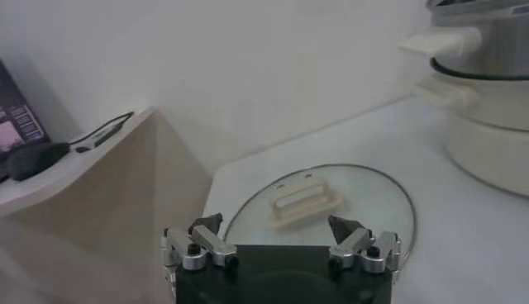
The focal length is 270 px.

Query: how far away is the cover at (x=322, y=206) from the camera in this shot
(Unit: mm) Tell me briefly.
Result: Approximately 378 mm.
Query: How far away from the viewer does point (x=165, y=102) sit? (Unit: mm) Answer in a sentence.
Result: I'd say 640 mm.
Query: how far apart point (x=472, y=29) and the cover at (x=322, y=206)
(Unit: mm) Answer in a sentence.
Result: I get 256 mm.
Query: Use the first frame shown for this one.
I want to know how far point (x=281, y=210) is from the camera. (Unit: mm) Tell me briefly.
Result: 390 mm, roughly.
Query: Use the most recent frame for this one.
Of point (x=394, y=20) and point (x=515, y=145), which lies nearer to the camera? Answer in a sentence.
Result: That would be point (x=515, y=145).
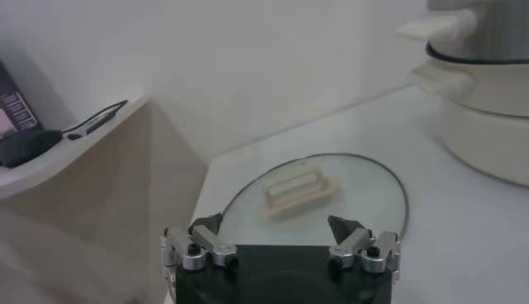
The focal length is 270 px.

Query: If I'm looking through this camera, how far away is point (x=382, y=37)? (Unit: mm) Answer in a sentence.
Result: I'd say 568 mm.
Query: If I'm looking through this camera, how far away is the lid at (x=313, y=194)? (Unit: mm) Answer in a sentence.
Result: It's roughly 376 mm from the lens.
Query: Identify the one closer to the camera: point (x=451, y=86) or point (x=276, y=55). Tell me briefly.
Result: Should be point (x=451, y=86).
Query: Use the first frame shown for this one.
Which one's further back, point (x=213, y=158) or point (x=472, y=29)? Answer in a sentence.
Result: It would be point (x=213, y=158).
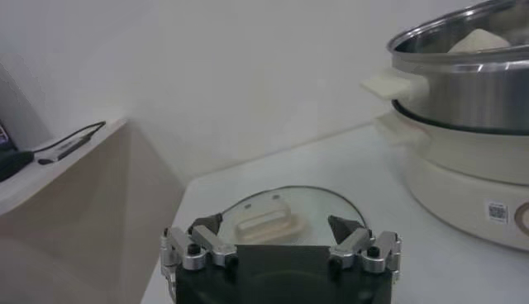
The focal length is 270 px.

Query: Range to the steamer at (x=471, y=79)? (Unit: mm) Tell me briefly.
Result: Around 234 mm.
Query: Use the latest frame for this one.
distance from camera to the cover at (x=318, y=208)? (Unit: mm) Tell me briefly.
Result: 449 mm from the camera.
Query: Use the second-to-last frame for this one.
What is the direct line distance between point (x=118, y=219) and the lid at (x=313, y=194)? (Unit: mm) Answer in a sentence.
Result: It's about 679 mm.
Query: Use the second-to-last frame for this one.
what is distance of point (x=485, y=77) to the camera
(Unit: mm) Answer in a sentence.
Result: I'd say 264 mm.
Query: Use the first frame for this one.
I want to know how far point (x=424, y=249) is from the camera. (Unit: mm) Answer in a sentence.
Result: Point (x=424, y=249) sits about 303 mm away.
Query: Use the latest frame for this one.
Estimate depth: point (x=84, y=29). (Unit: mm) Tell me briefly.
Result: 558 mm from the camera.
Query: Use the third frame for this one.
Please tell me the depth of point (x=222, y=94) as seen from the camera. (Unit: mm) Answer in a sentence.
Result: Point (x=222, y=94) sits about 616 mm away.
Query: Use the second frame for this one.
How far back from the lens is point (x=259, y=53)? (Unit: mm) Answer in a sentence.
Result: It's about 590 mm away.
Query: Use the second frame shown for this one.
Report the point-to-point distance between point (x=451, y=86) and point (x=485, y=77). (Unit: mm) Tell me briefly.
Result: Just about 30 mm.
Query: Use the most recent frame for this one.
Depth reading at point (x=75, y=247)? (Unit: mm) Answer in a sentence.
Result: It's 799 mm away.
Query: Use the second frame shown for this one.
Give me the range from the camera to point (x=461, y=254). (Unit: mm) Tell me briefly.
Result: Depth: 267 mm.
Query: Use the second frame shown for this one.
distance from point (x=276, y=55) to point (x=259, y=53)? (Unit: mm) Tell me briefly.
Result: Approximately 36 mm.
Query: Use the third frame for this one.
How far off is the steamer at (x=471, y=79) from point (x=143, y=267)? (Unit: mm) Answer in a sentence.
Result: I get 920 mm.
